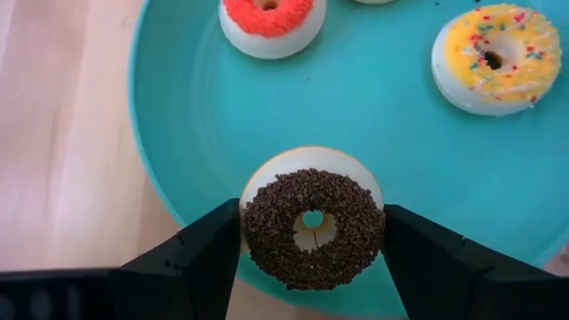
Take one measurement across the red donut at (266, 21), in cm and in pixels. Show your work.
True span ~ 4.5 cm
Edge pixels: (221, 29), (319, 29)
Span in the image = 319 - 221 = 98 px
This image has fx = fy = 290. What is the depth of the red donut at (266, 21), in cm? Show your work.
Distance = focal length * true span / span in the image = 290 * 4.5 / 98 = 13.3 cm
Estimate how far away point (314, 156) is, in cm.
9.0
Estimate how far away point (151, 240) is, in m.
0.14
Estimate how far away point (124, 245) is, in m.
0.14
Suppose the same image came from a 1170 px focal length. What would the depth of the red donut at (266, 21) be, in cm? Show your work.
Distance = focal length * true span / span in the image = 1170 * 4.5 / 98 = 53.7 cm
